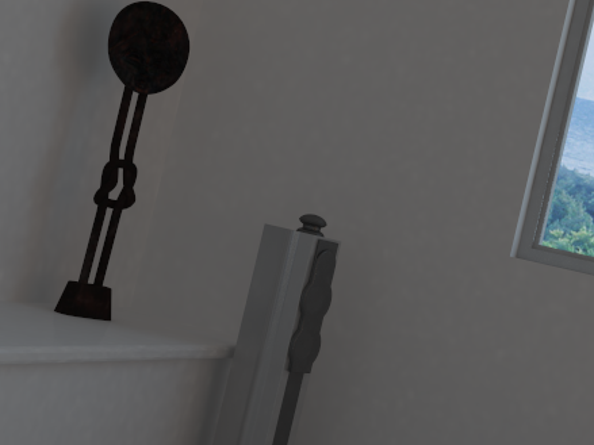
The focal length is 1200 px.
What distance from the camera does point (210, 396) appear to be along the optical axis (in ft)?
14.6

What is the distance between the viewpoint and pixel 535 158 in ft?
14.6

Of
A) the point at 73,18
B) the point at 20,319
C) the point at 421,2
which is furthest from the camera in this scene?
the point at 421,2

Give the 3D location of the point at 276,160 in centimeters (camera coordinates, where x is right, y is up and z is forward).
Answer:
(-8, 25, 481)

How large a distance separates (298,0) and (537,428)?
6.33 feet

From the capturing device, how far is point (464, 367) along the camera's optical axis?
14.6 ft

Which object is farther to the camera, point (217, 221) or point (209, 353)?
point (217, 221)

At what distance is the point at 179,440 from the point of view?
4.30m

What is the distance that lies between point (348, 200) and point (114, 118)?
94 centimetres

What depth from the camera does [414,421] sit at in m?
4.49

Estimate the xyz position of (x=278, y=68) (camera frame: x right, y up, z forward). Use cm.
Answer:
(-7, 62, 485)

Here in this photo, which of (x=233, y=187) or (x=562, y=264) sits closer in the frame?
(x=562, y=264)

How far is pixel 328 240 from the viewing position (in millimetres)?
4279

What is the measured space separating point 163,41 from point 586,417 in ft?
6.64

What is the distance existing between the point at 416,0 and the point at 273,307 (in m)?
1.34

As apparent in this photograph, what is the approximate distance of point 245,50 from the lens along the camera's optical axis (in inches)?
193

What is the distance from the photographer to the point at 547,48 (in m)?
4.43

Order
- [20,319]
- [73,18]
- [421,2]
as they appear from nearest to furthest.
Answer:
[20,319] < [73,18] < [421,2]

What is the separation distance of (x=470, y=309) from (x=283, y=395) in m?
0.78

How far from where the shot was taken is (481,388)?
440cm

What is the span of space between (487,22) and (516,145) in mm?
490

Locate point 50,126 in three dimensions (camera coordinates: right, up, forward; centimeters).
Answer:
(-85, 33, 426)
